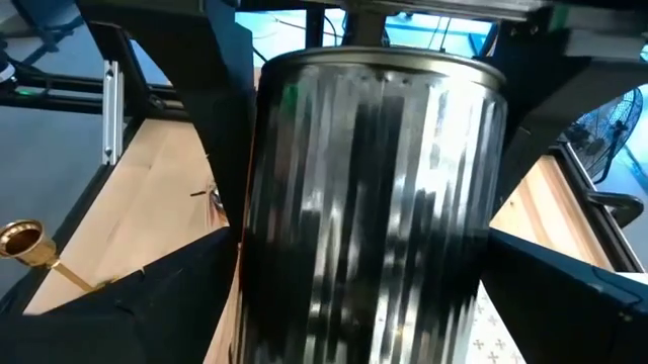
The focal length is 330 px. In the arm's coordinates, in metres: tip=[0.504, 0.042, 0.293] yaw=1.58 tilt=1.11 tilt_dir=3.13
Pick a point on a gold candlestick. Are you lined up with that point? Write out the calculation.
Gold candlestick: at (27, 246)
Spot straight below the gripper: (362, 237)
Error right in the image ~ -0.231 m
Error up in the image ~ 0.069 m (measured in the arm's xy plane; from this camera angle, the point appears below the landing spot)
Image right, in the arm's axes = (cos(yaw), sin(yaw)) = (cos(1.58), sin(1.58)) = (-0.009, 1.000)
Image up, in the arm's axes = (-sin(yaw), cos(yaw)) = (-1.000, -0.009)
Move = error right * image right + error up * image up = -0.231 * (-0.009, 1.000) + 0.069 * (-1.000, -0.009) = (-0.067, -0.232) m
Goal = tip + move = (0.504, 0.042) + (-0.067, -0.232) = (0.437, -0.190) m
Length of the move = sqrt((-0.067)**2 + (-0.232)**2) = 0.241 m
Lined up (within 0.02 m)? 0.241 >= 0.02, so no
